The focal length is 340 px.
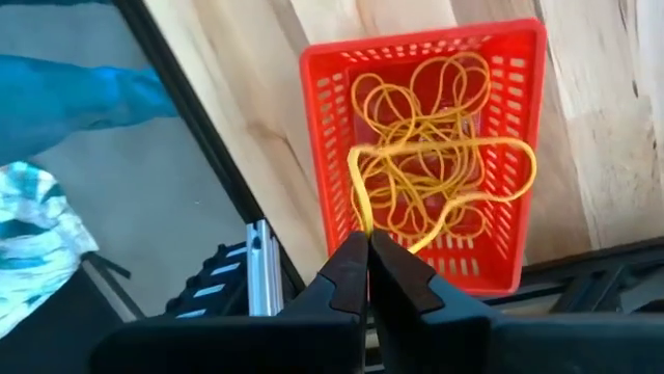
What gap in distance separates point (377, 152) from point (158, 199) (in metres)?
1.369

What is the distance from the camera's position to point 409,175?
234 mm

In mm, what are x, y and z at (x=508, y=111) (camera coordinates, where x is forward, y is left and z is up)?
(183, -93, 42)

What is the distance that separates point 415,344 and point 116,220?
1701mm

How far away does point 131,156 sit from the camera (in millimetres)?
1296

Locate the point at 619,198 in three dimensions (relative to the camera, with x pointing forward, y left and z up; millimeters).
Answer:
(222, -187, -7)

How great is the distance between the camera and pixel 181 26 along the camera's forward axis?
230 millimetres

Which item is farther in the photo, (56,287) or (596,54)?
(56,287)

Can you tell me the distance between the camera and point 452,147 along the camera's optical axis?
218 millimetres

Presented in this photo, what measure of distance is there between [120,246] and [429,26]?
5.606 ft

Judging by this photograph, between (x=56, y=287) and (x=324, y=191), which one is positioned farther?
(x=56, y=287)

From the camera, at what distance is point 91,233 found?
150.6cm

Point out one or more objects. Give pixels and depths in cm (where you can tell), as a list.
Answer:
- red basket [323,125]: 19.0 cm
- yellow rubber band [446,147]

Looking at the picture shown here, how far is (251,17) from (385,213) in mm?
162

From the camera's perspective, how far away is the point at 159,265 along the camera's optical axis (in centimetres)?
151.0

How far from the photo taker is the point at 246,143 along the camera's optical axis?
0.846 feet

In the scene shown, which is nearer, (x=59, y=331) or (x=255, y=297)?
(x=255, y=297)

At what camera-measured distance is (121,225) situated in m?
1.455
